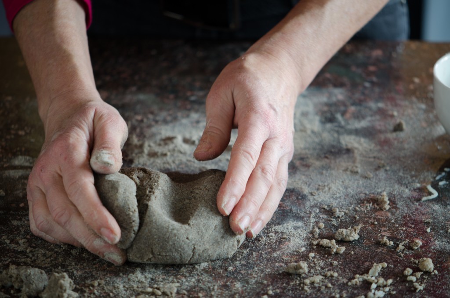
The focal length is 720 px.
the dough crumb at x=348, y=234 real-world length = 24 millimeters
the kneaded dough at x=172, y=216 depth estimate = 668 millimeters
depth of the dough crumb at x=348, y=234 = 681 millimeters
